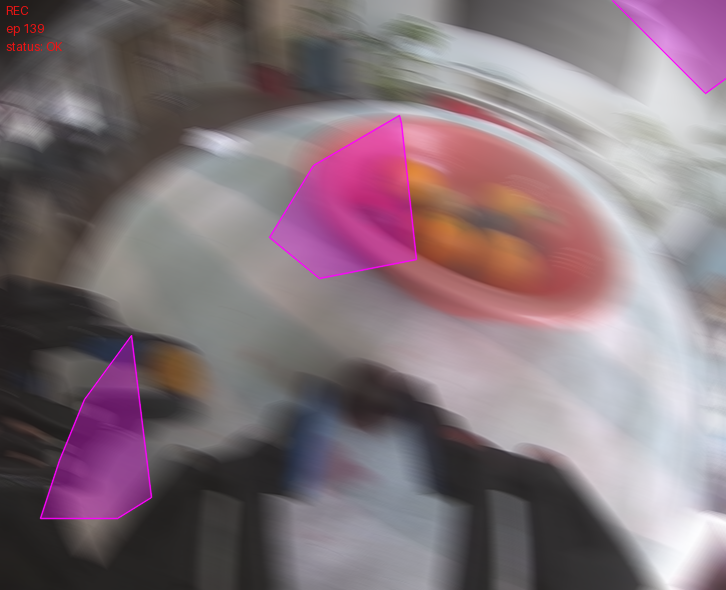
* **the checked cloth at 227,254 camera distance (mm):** 175
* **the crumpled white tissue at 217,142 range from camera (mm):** 248
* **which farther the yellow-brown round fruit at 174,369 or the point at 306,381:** point at 306,381
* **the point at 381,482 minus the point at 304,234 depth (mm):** -78
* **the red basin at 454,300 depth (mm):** 88
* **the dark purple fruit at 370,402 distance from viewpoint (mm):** 107
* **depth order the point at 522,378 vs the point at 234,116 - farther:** point at 234,116
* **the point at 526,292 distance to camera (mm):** 146
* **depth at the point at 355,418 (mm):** 109
